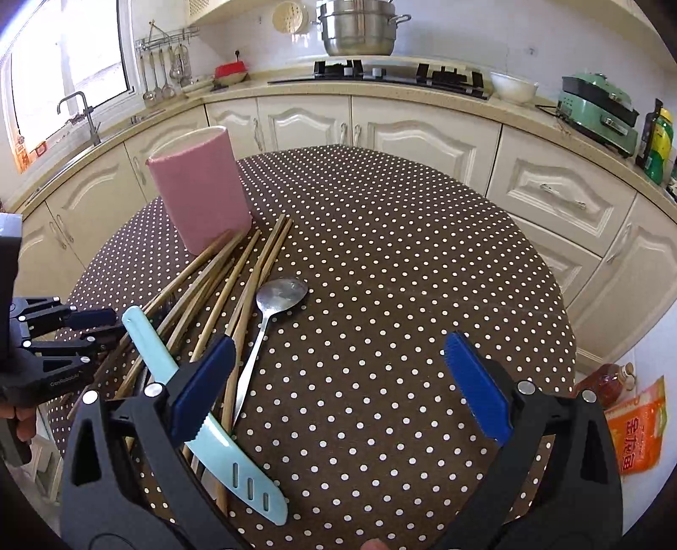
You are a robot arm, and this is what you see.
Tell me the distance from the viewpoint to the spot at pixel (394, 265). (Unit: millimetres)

194 millimetres

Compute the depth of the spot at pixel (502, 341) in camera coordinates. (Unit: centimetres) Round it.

14 centimetres

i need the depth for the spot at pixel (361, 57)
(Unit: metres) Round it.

0.69 metres

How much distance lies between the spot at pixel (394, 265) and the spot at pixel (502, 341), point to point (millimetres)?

97 millimetres

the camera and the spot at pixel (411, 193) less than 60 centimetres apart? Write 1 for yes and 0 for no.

1

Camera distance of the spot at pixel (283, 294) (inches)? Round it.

7 inches

